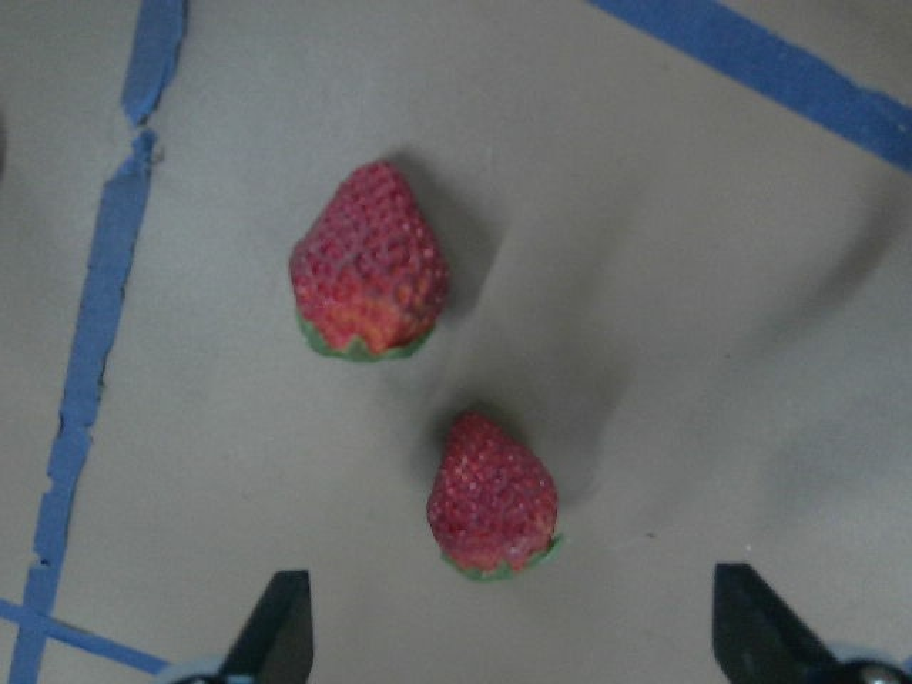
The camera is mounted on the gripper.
<question>Vertically, in the tool's frame, how far is it from the tool tip's line to the red strawberry seen at (x=368, y=270)? (Unit: inches) A rough figure will do. Leave out the unit. Use signs: + is up.</question>
<answer>3</answer>
<question>From this vantage point, how far off is the red strawberry seen at (x=368, y=270)? (Unit: inches) A rough figure will do. Leave out the unit.</question>
<answer>5</answer>
<question>Identify whether the red strawberry seen at (x=368, y=270) is left or right of the gripper in the image.</question>
<answer>left</answer>
